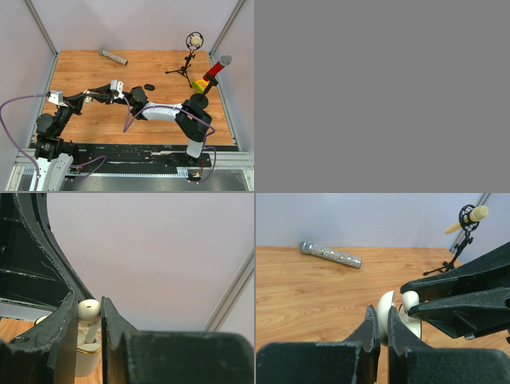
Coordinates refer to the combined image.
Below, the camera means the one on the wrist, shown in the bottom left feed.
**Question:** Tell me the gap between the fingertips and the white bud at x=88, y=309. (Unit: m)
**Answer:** about 0.013 metres

